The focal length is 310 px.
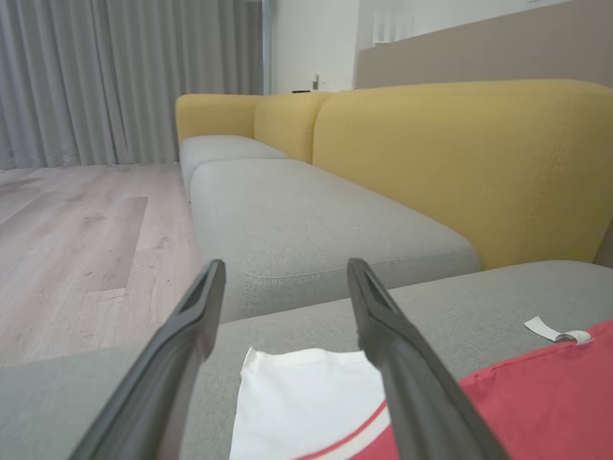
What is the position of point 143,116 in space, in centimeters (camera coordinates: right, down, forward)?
(-162.5, -113.5, 302.5)

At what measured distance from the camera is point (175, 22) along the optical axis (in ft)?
9.471

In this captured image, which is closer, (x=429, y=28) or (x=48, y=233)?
(x=48, y=233)

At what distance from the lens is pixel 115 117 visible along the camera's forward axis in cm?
293.3

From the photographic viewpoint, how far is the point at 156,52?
2.897m

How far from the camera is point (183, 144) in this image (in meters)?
2.305

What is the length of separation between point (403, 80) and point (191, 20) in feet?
8.306

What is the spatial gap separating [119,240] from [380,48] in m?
1.541

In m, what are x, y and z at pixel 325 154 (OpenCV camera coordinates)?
(0.082, -0.349, 1.469)

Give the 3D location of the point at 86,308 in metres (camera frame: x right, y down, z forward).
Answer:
(-0.686, 0.245, 0.903)

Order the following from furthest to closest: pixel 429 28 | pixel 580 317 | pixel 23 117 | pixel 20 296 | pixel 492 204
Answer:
pixel 23 117 → pixel 429 28 → pixel 20 296 → pixel 492 204 → pixel 580 317

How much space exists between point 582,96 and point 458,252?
369 millimetres

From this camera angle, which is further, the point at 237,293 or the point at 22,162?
the point at 22,162

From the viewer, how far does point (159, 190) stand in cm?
218.9

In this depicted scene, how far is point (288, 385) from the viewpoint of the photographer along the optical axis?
10.12 inches

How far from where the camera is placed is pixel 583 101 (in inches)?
24.08

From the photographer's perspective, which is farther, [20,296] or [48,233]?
[48,233]

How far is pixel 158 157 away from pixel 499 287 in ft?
11.178

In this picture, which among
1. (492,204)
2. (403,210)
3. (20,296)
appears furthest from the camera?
(20,296)

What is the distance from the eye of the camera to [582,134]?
61.2 cm

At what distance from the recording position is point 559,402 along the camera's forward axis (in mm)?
247

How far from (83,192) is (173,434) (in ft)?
8.396

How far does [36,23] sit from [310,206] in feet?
11.008
